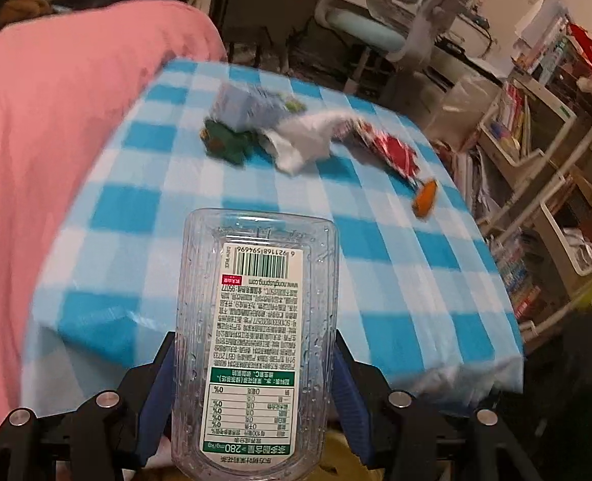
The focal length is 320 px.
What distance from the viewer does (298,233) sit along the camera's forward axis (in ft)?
0.391

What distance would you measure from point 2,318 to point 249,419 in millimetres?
189

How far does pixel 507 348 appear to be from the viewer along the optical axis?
27.9 cm

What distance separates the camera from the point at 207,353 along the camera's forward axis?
0.306 ft

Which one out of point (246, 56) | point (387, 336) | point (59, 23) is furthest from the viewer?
point (246, 56)

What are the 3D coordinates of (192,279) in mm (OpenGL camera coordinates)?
(-35, -13, -104)

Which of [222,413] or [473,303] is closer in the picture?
[222,413]

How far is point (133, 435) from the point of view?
5.7cm

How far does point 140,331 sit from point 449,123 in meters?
1.165

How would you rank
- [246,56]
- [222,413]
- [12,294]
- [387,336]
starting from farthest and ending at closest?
[246,56], [387,336], [12,294], [222,413]

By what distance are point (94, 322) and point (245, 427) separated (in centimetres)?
13.6

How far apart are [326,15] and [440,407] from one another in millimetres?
1107

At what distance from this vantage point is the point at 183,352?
94 mm

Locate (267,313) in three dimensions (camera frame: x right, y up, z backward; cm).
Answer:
(-0.9, -2.4, -10.3)

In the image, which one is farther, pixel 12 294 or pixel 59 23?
pixel 59 23

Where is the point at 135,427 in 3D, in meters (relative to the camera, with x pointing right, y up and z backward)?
(-0.038, -0.046, -0.059)

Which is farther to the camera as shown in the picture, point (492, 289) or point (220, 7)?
point (220, 7)

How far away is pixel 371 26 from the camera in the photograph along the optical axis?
799 millimetres

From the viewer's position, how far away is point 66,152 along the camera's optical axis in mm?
234

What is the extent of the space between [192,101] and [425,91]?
1045 mm

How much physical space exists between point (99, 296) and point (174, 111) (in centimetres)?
26.6

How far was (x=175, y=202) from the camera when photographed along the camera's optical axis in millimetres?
257

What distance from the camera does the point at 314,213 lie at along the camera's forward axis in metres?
0.309
